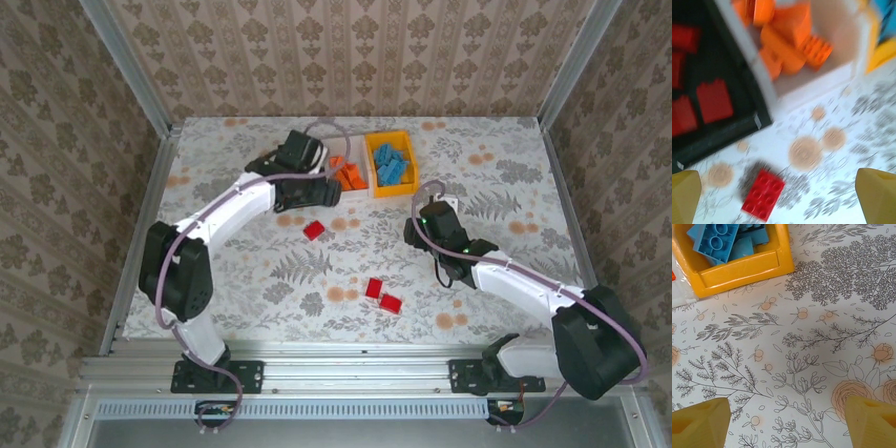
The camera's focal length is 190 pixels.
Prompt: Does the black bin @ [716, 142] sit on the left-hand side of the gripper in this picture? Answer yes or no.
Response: yes

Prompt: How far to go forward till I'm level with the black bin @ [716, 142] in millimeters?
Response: 86 millimetres

